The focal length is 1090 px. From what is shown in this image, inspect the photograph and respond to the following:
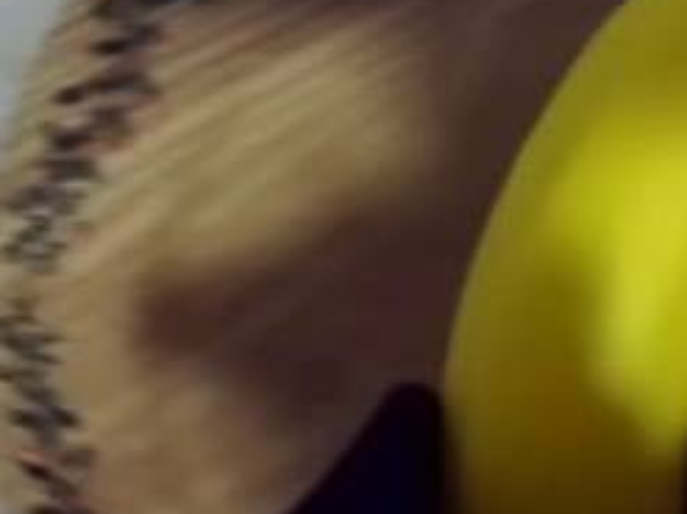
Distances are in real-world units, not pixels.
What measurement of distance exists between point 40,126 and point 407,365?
0.108 metres

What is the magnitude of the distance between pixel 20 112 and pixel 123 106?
31 millimetres

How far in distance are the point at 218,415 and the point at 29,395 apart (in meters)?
0.052

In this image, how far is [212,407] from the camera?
0.258 metres

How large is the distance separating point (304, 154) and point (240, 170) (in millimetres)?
16

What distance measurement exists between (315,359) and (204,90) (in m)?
0.068

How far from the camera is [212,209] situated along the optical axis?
0.254 meters

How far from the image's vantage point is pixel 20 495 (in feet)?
0.893

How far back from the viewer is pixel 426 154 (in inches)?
9.56

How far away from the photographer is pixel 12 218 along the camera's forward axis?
265 millimetres

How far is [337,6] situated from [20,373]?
4.80 inches

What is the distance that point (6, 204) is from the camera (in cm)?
26.6

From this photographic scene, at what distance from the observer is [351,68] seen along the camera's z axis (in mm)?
244

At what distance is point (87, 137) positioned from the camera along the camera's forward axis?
10.19 inches

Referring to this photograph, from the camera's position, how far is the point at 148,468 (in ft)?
0.860

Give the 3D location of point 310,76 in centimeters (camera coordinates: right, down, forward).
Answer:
(-0.8, -4.1, 24.6)

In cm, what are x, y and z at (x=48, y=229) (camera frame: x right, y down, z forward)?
(-7.4, -0.6, 26.3)

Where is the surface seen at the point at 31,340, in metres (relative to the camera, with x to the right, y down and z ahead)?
(-0.080, 0.022, 0.267)
